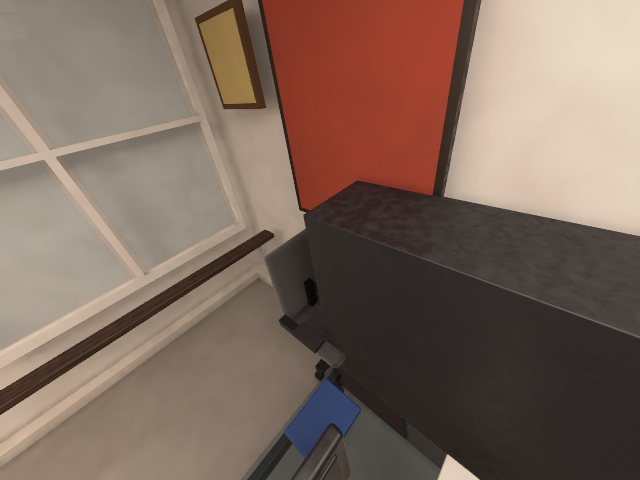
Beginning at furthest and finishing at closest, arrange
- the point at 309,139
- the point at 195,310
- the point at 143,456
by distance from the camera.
the point at 195,310 > the point at 143,456 > the point at 309,139

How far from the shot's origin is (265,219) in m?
2.628

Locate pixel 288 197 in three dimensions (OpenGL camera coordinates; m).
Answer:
(-0.276, 0.372, -2.115)

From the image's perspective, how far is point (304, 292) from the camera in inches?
71.99

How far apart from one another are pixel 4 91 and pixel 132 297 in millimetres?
1589

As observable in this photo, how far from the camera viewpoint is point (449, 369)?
0.936m

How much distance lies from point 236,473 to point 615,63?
102.44 inches

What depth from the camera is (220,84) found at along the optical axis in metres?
1.671

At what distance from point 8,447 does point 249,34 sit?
330.9 centimetres

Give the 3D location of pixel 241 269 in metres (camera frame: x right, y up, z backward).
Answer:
(-0.970, -0.365, -2.987)

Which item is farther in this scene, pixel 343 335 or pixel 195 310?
pixel 195 310

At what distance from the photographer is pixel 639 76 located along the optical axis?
0.666 m

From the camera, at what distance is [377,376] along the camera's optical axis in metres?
1.400

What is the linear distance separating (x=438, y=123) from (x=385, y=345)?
3.240ft

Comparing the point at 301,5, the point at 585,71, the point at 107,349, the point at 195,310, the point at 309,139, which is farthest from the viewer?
the point at 195,310

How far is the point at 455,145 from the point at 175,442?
8.501 ft

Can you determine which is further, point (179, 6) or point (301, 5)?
point (179, 6)

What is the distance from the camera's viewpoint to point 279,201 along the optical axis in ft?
7.375

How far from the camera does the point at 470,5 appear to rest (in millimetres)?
698

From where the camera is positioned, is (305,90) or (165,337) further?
(165,337)

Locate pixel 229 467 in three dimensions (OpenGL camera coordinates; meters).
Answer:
(-0.601, -1.510, -1.604)

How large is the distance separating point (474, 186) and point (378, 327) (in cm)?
77.2

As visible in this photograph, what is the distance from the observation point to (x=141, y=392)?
2.077 meters
